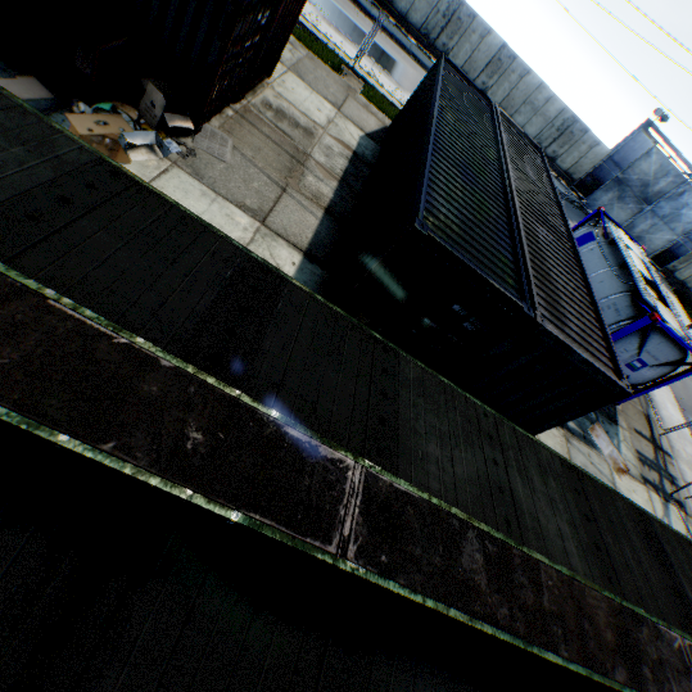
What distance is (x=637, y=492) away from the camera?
12.4 m

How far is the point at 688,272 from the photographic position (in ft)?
115

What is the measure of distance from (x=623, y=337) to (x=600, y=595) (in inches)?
490

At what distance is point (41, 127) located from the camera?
254 cm

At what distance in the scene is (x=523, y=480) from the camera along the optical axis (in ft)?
11.0

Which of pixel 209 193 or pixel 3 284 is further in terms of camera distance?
pixel 209 193

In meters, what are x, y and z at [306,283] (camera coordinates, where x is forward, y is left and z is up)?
(8.69, 0.85, 1.33)

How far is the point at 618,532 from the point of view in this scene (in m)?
3.80

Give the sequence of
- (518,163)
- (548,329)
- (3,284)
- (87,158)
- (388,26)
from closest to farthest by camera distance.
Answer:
(3,284) < (87,158) < (548,329) < (518,163) < (388,26)

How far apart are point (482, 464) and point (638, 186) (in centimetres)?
3723

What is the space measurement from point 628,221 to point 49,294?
4053 cm

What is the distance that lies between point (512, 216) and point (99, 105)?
8747 mm

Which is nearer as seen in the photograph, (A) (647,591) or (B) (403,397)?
(B) (403,397)

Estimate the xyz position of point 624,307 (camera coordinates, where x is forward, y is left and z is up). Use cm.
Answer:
(1325, -898, 124)

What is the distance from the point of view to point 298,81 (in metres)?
13.7

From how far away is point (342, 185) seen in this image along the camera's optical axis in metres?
11.7

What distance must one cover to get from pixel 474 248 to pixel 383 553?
6.28 meters

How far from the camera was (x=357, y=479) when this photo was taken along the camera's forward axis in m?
2.13

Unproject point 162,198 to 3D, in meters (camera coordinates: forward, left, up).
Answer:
(2.82, 1.27, 1.02)

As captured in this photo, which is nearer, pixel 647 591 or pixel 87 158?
pixel 87 158

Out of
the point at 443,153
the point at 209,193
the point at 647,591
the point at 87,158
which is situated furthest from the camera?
the point at 443,153

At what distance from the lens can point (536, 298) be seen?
289 inches

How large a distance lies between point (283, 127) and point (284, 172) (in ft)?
6.86
